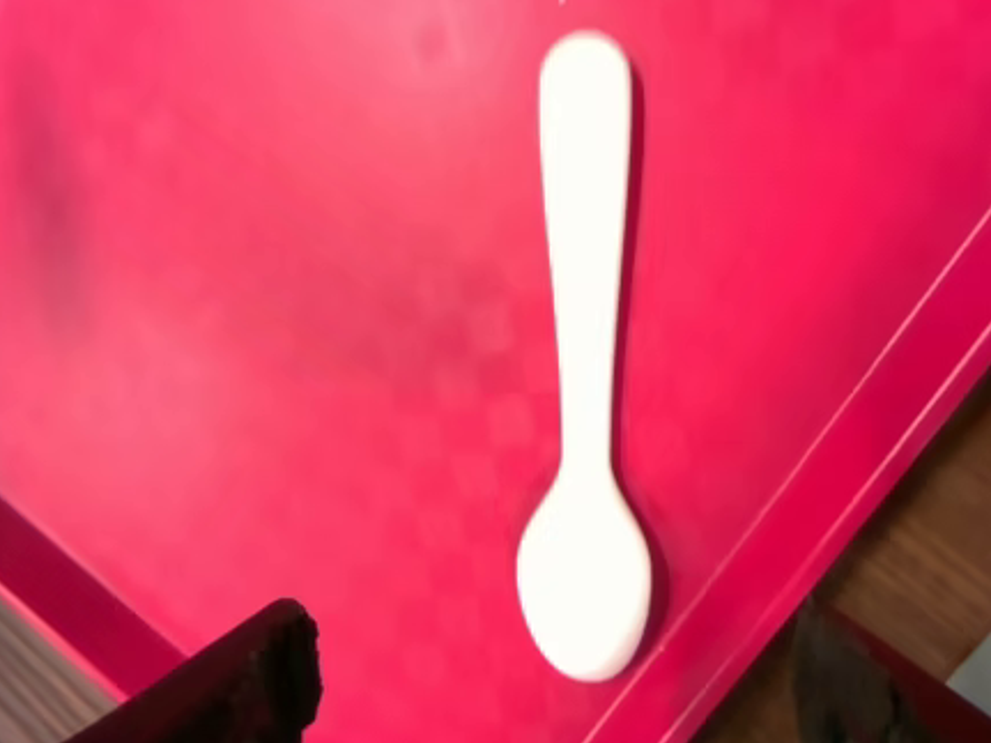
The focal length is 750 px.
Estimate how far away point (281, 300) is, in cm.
20.8
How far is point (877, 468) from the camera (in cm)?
16.0
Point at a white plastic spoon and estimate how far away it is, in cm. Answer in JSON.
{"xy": [587, 389], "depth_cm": 18.3}
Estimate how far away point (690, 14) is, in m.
0.18
